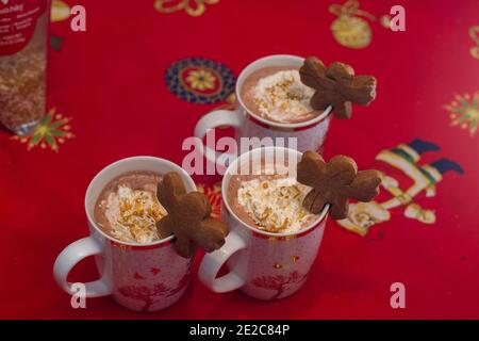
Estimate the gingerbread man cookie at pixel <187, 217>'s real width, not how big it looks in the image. 4.6 cm
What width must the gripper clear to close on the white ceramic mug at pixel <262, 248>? 8.7 cm
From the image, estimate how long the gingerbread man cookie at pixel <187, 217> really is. 6.6 cm
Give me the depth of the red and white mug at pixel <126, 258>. 91.3 cm
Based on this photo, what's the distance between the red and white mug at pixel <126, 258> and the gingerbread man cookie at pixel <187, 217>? 6.1 cm
